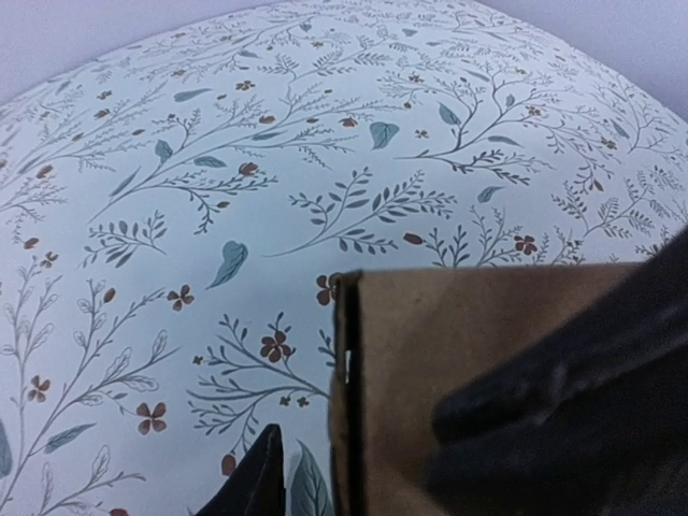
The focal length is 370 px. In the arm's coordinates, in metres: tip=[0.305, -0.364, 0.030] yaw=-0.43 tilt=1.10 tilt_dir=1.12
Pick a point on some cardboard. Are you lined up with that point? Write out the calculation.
Cardboard: pixel (419, 332)
Where the gripper would land if lowered straight down: (341, 442)
Offset right in the picture ~ 0.008 m
Offset up in the picture ~ 0.006 m
Picture right, in the arm's axes = (cos(yaw), sin(yaw)) = (cos(-0.43), sin(-0.43)) = (0.909, -0.417)
Picture up, in the arm's axes = (-sin(yaw), cos(yaw)) = (0.417, 0.909)
Move = offset right * picture right + offset up * picture up = 0.008 * (0.909, -0.417) + 0.006 * (0.417, 0.909) = (0.010, 0.002) m
New position = tip + move = (0.305, -0.364) + (0.010, 0.002) = (0.315, -0.362) m
Length of the move = sqrt(0.010**2 + 0.002**2) = 0.010 m
Lined up (within 0.02 m)? 0.010 < 0.02, so yes
